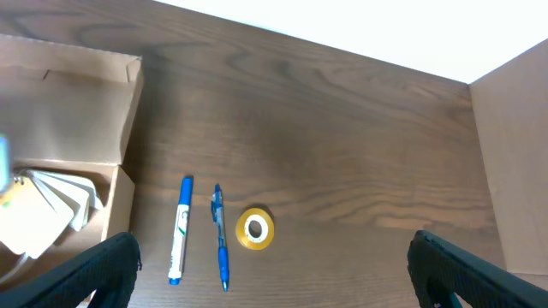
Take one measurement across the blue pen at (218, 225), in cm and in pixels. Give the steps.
True span ≈ 14.4 cm
Edges: (215, 186), (225, 291)
Span in the image = sqrt((225 - 215)^2 + (291 - 186)^2) = 105 px
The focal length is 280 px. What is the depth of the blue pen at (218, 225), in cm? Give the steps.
Distance = focal length * true span / span in the image = 280 * 14.4 / 105 = 38.4 cm
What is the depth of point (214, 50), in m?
0.490
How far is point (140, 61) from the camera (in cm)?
35.3
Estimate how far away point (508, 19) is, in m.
0.482
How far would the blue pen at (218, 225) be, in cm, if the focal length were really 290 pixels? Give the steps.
Distance = focal length * true span / span in the image = 290 * 14.4 / 105 = 39.8 cm
